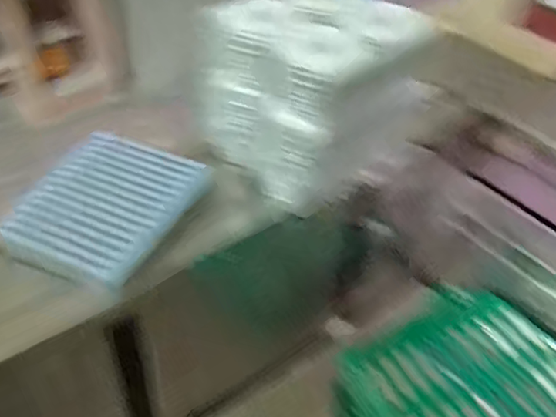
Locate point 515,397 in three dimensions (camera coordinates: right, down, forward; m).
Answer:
(0.260, 0.209, 0.678)

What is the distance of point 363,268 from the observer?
799 millimetres

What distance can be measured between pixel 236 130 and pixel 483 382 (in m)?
0.406

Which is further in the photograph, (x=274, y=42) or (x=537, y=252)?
(x=537, y=252)

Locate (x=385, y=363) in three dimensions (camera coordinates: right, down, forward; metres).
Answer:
(0.119, 0.172, 0.669)

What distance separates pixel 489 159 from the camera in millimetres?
696

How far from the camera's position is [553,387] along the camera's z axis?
686 millimetres

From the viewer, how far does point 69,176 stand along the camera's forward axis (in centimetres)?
51.3

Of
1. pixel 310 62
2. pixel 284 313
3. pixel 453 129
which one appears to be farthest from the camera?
pixel 284 313

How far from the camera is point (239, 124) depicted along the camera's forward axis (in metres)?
0.525

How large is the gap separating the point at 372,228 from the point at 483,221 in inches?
5.29

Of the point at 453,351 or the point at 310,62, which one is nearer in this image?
the point at 310,62

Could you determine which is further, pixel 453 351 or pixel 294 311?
pixel 294 311

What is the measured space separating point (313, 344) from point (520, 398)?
25.5cm

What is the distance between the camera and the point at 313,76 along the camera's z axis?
1.435ft

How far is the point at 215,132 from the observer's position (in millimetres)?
546

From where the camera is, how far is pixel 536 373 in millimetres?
699

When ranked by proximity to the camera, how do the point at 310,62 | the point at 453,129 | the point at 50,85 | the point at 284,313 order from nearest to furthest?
the point at 310,62
the point at 453,129
the point at 284,313
the point at 50,85

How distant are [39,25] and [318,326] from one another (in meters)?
1.925

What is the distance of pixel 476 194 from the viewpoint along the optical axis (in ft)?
2.367

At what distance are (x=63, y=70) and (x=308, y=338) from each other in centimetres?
208.8

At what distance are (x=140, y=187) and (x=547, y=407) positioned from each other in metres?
0.499

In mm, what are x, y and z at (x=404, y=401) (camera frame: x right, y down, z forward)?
(135, 207, 648)
